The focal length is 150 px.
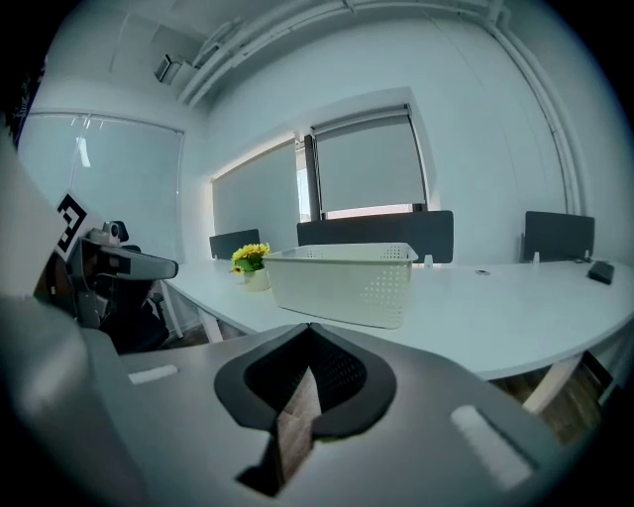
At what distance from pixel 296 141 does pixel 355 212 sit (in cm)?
73.3

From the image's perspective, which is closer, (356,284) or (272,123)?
(356,284)

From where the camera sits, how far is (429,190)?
708mm

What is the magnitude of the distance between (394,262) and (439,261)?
0.545m

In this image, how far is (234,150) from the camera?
1.124 m

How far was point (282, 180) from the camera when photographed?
109.1cm

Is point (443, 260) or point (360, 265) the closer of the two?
point (360, 265)

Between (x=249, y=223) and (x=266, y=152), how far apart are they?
65.7 cm

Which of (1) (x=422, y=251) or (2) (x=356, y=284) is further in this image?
(1) (x=422, y=251)

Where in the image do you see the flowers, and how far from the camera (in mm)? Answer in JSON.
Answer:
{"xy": [250, 256], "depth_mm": 514}

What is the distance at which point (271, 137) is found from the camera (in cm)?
100.0

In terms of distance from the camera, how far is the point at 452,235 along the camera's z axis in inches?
20.22

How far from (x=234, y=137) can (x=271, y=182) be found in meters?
0.668

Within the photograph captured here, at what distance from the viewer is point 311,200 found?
111.9 cm

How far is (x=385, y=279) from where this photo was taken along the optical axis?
0.773 ft

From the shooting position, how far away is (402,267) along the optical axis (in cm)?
21.9

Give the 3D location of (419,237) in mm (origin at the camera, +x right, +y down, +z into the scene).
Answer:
(457, -59, 580)

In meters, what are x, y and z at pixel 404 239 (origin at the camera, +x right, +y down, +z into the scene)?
(0.399, -0.051, 0.611)

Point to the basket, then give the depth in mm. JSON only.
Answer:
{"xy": [347, 282], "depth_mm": 270}
